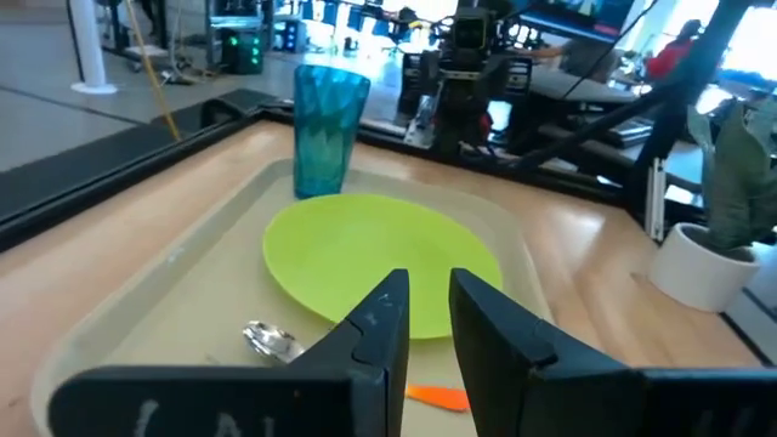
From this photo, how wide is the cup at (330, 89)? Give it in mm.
71
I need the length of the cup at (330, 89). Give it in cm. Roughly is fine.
15
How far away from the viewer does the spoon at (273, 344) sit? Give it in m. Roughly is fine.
0.28
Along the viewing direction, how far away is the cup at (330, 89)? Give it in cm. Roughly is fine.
44
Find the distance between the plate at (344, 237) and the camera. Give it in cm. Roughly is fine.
44
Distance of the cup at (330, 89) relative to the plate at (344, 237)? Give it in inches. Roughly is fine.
7
